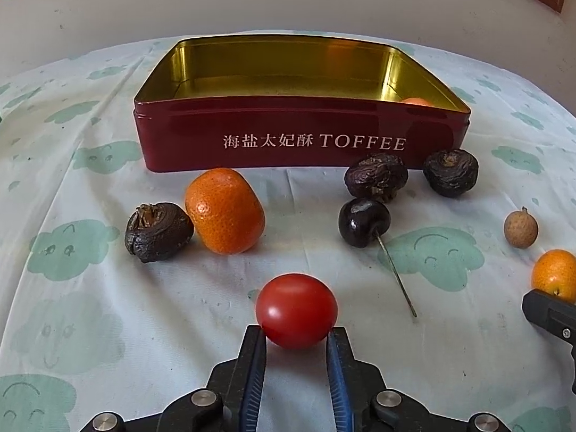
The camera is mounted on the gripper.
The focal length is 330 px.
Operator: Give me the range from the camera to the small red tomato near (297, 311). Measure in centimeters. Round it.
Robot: 11 centimeters
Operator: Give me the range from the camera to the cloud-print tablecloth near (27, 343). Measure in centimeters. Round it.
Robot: 12 centimeters
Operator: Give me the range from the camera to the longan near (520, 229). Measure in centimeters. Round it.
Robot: 17 centimeters
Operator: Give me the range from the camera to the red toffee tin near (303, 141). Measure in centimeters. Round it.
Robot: 20 centimeters
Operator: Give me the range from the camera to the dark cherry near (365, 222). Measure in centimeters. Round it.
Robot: 16 centimeters
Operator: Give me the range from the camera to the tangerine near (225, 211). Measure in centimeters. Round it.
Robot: 14 centimeters
